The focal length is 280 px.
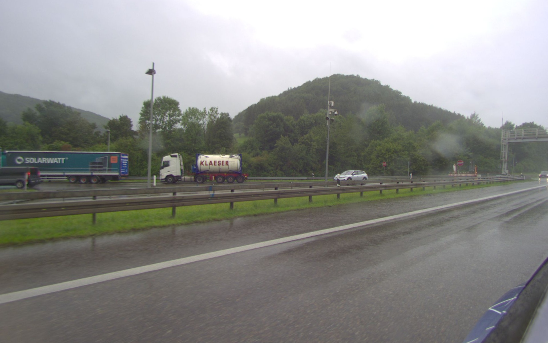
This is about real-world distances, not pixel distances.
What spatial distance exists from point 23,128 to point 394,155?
259 feet

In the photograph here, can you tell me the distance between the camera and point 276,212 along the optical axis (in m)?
9.73

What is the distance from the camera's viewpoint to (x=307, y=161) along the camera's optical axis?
78981 millimetres

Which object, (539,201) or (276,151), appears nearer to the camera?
(539,201)

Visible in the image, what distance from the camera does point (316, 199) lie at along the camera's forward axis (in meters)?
12.6

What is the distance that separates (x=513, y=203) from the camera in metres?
12.9

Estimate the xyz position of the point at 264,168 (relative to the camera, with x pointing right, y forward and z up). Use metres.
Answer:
(-1.60, 75.67, -0.13)

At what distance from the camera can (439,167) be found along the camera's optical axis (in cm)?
5640

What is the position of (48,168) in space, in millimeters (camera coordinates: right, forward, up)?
(-27791, 35442, -52)

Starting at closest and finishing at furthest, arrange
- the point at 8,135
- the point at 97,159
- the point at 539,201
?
1. the point at 539,201
2. the point at 97,159
3. the point at 8,135

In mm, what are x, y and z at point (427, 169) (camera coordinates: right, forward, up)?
(30607, 55030, -291)

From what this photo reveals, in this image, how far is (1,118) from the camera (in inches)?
2470

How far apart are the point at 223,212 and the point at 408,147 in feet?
186

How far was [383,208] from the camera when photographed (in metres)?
10.8

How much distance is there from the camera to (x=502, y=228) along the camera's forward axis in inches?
289

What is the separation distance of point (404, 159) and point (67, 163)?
54.0 m

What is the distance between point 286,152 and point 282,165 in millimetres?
3707

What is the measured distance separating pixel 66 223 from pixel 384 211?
33.1 ft

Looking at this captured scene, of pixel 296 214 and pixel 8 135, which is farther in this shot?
pixel 8 135

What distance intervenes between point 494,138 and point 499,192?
7761 cm

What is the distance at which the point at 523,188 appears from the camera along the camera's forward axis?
2403 cm

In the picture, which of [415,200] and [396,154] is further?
[396,154]

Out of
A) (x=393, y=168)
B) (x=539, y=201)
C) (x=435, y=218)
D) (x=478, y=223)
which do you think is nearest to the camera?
(x=478, y=223)
